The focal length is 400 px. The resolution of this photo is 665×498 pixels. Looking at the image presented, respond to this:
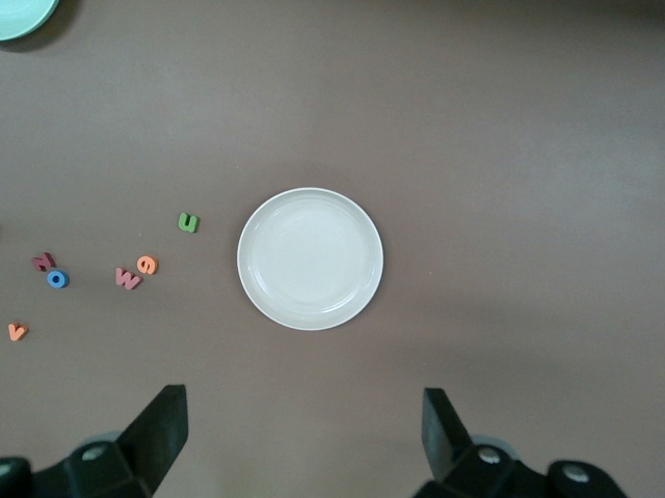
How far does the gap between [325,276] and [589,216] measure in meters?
0.380

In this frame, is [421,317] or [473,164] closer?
[473,164]

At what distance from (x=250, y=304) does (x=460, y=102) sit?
1.330ft

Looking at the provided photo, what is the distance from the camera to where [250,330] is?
59.2cm

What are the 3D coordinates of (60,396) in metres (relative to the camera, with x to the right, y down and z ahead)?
(-0.422, 0.225, 0.612)

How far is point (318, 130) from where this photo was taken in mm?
544

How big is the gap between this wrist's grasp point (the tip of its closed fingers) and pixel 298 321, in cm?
41.3

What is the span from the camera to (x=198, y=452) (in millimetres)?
625

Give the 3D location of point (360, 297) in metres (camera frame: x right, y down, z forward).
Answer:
(0.035, 0.065, 0.566)

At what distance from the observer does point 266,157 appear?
551mm

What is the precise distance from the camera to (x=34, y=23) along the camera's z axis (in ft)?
1.665

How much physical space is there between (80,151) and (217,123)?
0.197m

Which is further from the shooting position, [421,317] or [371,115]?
[421,317]

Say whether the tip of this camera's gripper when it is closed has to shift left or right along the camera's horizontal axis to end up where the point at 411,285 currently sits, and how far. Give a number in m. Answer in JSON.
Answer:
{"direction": "right", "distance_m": 0.121}

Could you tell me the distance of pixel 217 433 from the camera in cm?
61.9

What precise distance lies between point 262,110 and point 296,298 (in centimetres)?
26.4

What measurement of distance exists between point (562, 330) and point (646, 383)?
0.514ft

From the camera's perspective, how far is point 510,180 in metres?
0.552

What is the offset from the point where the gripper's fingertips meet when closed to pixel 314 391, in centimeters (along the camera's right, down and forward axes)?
(-2.1, 15.3, 44.2)

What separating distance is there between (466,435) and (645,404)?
673 millimetres

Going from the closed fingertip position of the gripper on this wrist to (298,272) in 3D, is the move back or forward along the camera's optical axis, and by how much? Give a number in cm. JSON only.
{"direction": "forward", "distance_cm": 40.8}

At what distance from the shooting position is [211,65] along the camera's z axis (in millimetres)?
532

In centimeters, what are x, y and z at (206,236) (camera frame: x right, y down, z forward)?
(-18.3, -2.1, 56.9)

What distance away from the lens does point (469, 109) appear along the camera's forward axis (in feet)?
1.765

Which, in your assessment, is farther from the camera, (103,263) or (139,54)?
(103,263)
